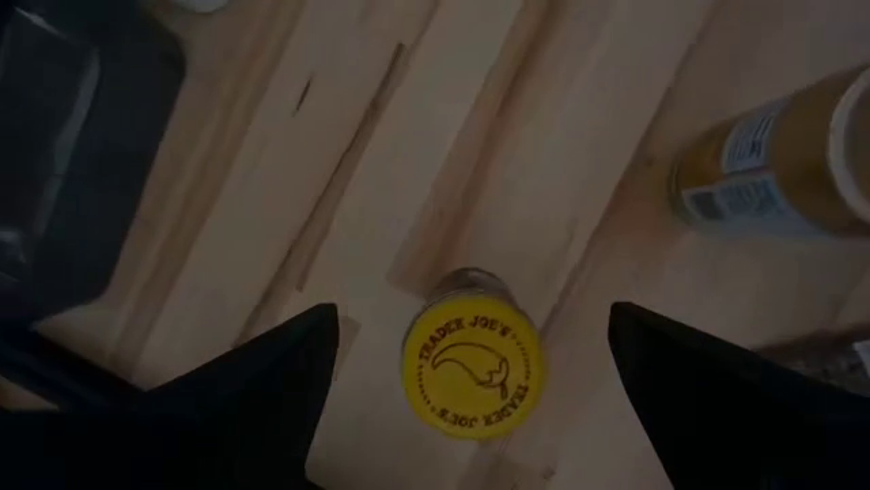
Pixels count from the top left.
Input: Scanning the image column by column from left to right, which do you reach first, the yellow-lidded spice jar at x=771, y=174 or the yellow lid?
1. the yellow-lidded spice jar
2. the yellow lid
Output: 2.
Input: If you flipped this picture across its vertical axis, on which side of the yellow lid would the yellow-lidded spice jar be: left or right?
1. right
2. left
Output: 2.
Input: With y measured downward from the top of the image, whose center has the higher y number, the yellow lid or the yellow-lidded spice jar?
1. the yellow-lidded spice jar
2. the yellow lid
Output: 2.
